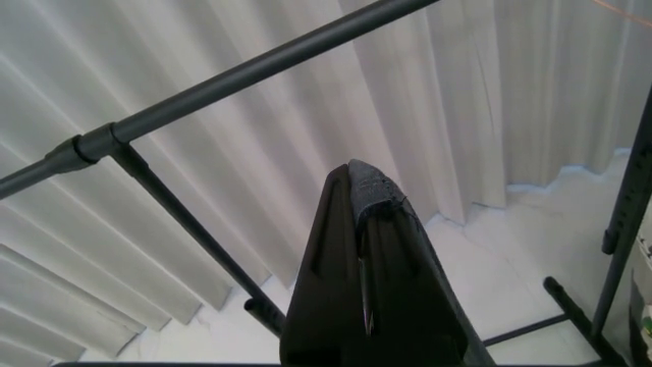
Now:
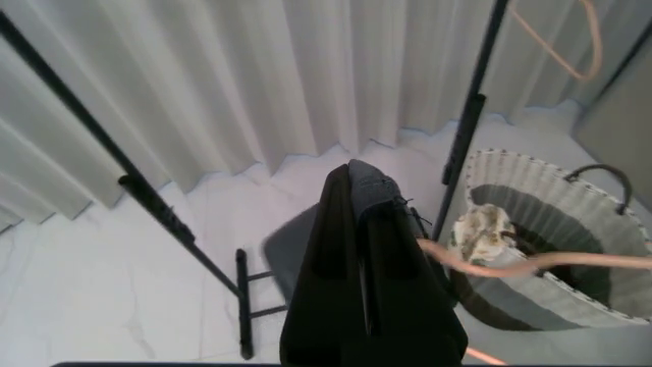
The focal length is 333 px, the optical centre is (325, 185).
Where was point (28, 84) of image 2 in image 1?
[150, 206]
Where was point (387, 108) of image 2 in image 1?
[489, 168]
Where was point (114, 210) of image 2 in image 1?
[222, 311]
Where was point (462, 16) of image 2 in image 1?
[561, 57]
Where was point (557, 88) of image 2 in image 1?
out of view
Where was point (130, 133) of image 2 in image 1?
[233, 235]
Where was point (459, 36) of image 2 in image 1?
[562, 77]
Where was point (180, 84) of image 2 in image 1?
[276, 183]
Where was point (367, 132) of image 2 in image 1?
[469, 196]
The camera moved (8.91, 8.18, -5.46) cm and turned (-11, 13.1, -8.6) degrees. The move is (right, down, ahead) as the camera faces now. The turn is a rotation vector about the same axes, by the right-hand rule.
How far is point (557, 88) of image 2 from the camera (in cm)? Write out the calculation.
Match in image 1: out of view, so can't triangulate
Depth by eye ≈ 156.7 cm
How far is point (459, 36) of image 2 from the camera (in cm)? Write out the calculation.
Match in image 1: (562, 77)
Lens distortion: small
Corrected for the turn = (562, 77) rotated by (11, -13.1, 8.6) degrees = (490, 51)
Shift in x = 490 − 459 = 31 px
Pixels from centre = 490 − 325 = 165 px
Depth = (focal length × move right − pixels from centre × move ahead) / shift = (333 × 8.91 − 165 × (-5.46)) / 31 = (2967.03 − (-900.9)) / 31 = 3867.93 / 31 = 124.8 cm
